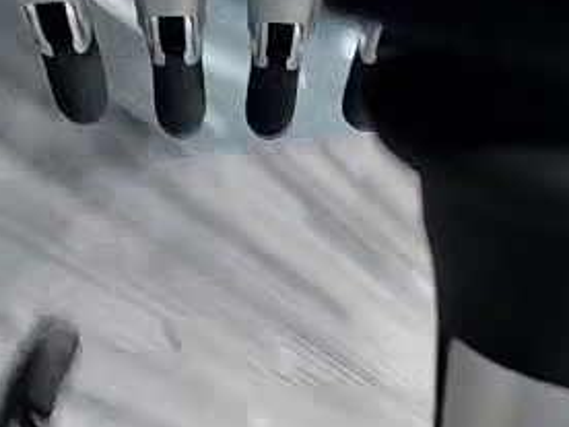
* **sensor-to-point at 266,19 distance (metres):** 0.156
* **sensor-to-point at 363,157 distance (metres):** 1.029
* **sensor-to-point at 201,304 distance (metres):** 0.843
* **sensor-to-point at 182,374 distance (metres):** 0.828
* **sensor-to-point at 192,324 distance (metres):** 0.835
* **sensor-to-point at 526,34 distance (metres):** 0.055
